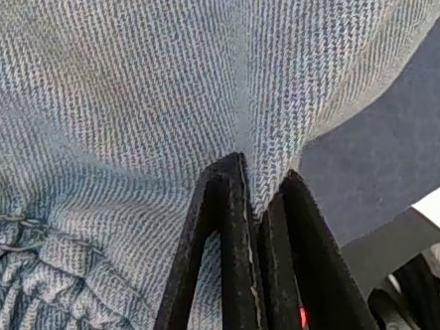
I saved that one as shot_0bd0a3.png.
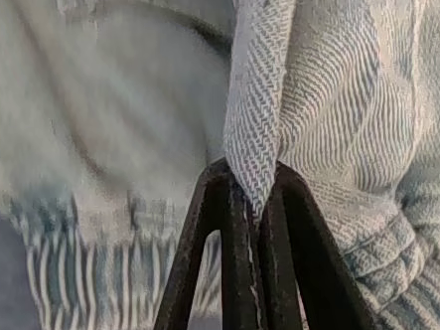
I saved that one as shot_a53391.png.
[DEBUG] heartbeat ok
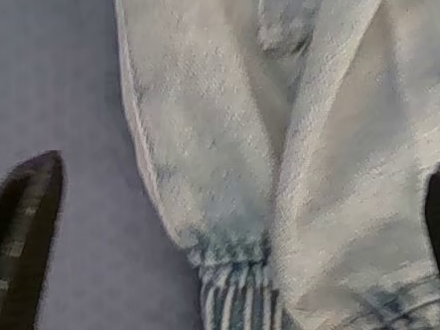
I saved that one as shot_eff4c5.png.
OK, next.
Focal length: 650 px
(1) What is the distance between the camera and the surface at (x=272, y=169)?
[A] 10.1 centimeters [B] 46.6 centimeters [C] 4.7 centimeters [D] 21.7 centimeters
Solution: D
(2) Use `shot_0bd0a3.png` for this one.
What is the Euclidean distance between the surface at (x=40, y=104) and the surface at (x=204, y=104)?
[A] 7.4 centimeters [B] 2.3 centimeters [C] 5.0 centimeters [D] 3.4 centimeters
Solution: D
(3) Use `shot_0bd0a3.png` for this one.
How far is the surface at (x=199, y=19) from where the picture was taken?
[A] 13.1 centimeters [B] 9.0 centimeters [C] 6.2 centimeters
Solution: A
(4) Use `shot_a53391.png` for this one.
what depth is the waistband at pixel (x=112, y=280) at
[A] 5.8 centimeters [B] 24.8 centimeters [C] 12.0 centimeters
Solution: B
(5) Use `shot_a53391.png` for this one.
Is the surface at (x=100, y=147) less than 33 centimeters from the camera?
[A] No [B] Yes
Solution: B
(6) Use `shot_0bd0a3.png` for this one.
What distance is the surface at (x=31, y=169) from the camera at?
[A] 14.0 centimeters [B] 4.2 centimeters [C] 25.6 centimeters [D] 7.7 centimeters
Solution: A
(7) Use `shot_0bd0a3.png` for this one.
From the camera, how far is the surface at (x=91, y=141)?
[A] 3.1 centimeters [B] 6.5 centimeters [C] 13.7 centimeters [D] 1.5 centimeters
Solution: C
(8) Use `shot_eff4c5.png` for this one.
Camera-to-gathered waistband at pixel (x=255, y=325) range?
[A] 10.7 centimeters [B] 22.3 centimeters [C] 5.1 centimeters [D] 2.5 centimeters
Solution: B
